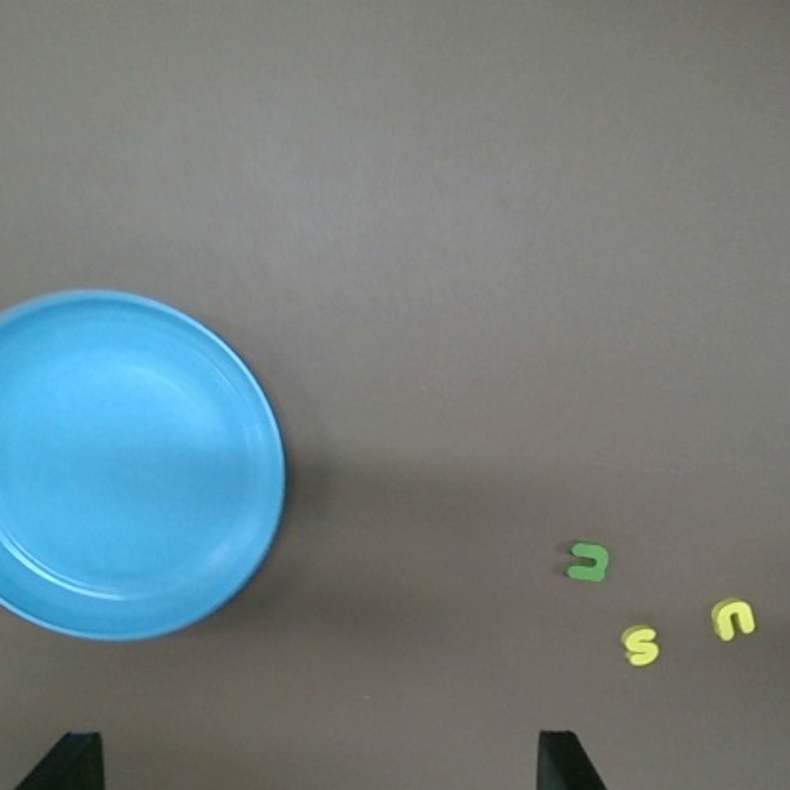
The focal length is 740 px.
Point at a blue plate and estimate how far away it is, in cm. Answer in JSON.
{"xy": [102, 448], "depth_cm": 43.0}
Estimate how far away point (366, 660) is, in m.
0.472
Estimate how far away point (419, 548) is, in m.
0.461
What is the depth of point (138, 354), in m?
0.421
